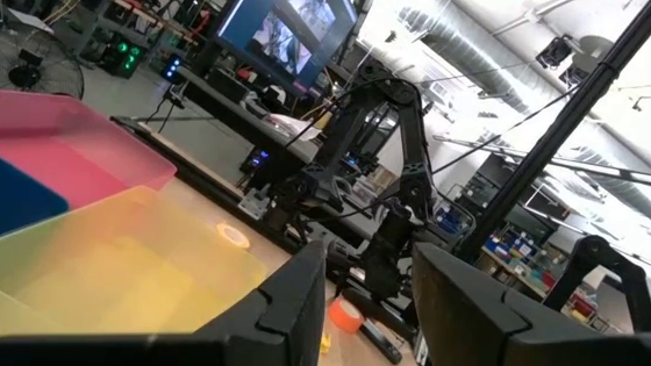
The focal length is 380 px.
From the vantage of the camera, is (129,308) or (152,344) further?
(129,308)

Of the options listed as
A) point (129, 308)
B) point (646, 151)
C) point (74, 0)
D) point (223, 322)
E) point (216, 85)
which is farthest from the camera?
point (646, 151)

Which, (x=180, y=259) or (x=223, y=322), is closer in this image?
(x=223, y=322)

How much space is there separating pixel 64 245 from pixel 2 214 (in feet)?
0.17

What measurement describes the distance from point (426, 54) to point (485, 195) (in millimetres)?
1977

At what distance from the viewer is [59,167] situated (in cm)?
50.3

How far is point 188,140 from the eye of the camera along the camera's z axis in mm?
3254

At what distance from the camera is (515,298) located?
0.227 feet

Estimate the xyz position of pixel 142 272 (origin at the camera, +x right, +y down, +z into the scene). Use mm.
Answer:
(-206, 101, 423)

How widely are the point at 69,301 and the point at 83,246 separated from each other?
0.229 ft

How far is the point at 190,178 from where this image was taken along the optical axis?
74.5cm

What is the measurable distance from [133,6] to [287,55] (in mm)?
3175

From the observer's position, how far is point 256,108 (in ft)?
3.98

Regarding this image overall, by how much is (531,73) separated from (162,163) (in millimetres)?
4569

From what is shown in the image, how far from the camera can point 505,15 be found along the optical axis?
3.73 meters

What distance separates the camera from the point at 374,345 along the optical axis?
0.65 m

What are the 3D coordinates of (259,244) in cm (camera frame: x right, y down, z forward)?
(-12.4, 11.7, 71.4)

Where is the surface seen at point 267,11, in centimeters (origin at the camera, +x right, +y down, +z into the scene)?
(-16.5, -49.4, 108.7)

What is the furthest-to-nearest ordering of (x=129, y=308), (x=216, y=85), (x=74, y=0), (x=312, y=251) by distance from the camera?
(x=74, y=0) > (x=216, y=85) > (x=129, y=308) > (x=312, y=251)

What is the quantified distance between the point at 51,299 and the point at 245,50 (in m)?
0.95

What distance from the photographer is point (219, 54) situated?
3.578 ft

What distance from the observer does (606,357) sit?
39 mm

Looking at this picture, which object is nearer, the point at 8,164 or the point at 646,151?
the point at 8,164
